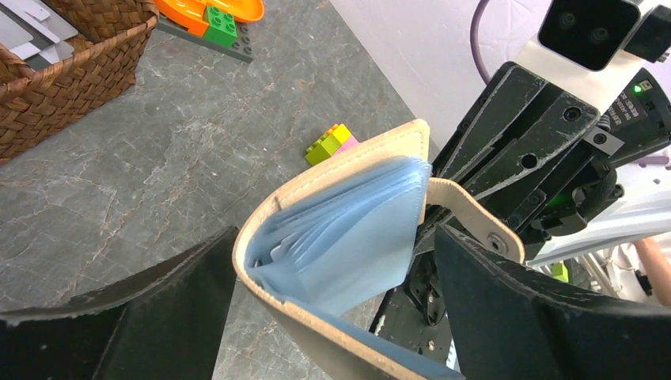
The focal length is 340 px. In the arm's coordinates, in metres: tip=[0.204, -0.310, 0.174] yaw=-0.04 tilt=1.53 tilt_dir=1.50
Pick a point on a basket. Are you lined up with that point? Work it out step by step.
Basket: at (50, 96)
Where the gripper would land if it went straight down: (336, 233)
Gap right in the picture ≈ -0.131 m
Gap up in the picture ≈ 0.086 m
Picture right, in the arm's axes = (cos(yaw), sin(yaw)) = (cos(-0.04), sin(-0.04)) = (0.999, -0.040)
Picture up, in the arm's axes = (-sin(yaw), cos(yaw)) = (0.040, 0.999)
Move = gap right * picture right + gap up * picture up = -0.131 * (0.999, -0.040) + 0.086 * (0.040, 0.999) = (-0.127, 0.091) m
Target = tip + move = (0.204, -0.310) + (-0.127, 0.091) = (0.077, -0.219) m
Length of the move = sqrt((-0.127)^2 + 0.091^2) = 0.156 m
Lined up (within 0.02 m)? 0.156 >= 0.02, so no
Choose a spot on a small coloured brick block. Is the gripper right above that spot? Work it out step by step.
Small coloured brick block: at (220, 33)
Where the gripper would land if it went straight down: (336, 233)
Gap right in the picture ≈ -0.056 m
Gap up in the picture ≈ 0.278 m
Picture right, in the arm's axes = (cos(yaw), sin(yaw)) = (cos(-0.04), sin(-0.04)) = (0.999, -0.040)
Picture up, in the arm's axes = (-sin(yaw), cos(yaw)) = (0.040, 0.999)
Move = gap right * picture right + gap up * picture up = -0.056 * (0.999, -0.040) + 0.278 * (0.040, 0.999) = (-0.045, 0.280) m
Target = tip + move = (0.204, -0.310) + (-0.045, 0.280) = (0.159, -0.030) m
Length of the move = sqrt((-0.045)^2 + 0.280^2) = 0.284 m
Lined up (within 0.02 m)? 0.284 >= 0.02, so no
